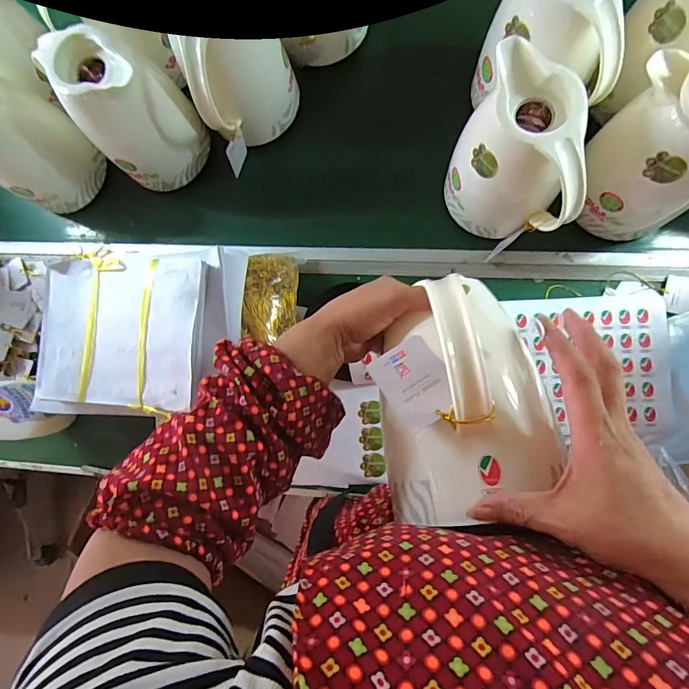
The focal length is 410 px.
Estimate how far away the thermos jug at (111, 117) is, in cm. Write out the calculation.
Edge pixels: (47, 32), (194, 179)
Physical span ≈ 27.7 cm
Apparent span = sqrt((194 - 47)^2 + (179 - 32)^2) = 208 px
Distance = focal length * physical span / apparent span = 410 * 27.7 / 208 = 54.6 cm
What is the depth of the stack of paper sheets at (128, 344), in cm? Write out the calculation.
Edge pixels: (40, 333), (226, 333)
Physical span ≈ 23.3 cm
Apparent span = 226 - 40 = 186 px
Distance = focal length * physical span / apparent span = 410 * 23.3 / 186 = 51.4 cm
